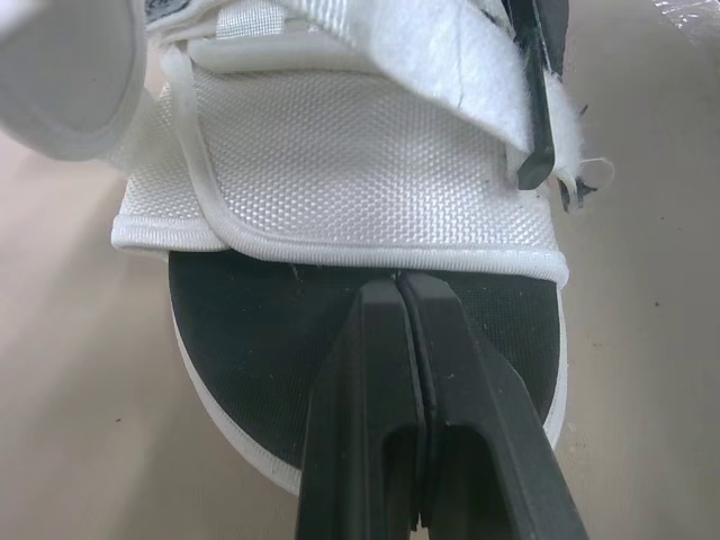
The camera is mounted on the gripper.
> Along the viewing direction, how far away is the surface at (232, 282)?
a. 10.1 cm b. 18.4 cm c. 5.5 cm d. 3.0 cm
a. 10.1 cm
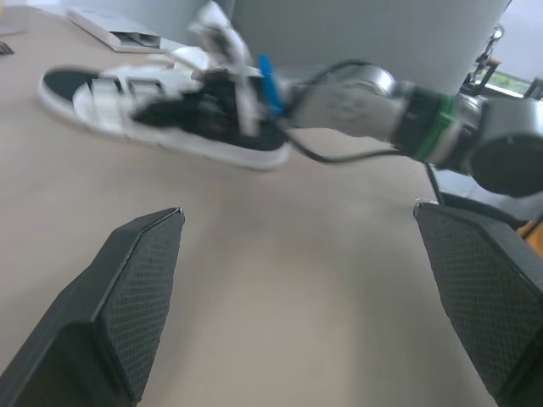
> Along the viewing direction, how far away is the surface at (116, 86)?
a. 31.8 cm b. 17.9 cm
a. 31.8 cm
